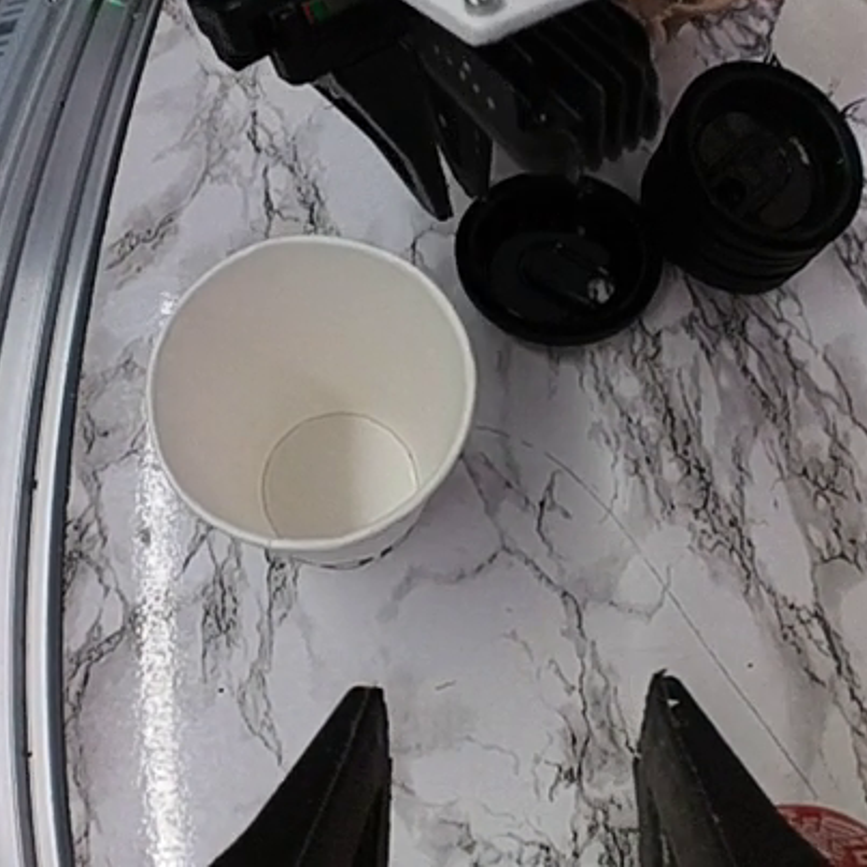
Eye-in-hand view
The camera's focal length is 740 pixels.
Input: To make space for a caption beside the black lid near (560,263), away from the cup, should the image be padded on the right or left edge?
A) right
B) left
Output: B
Input: If the gripper was sweeping leftward in the camera view to line up with the cup and stopped now, which describes its error, overshot or stopped short?
A) stopped short
B) overshot
Output: B
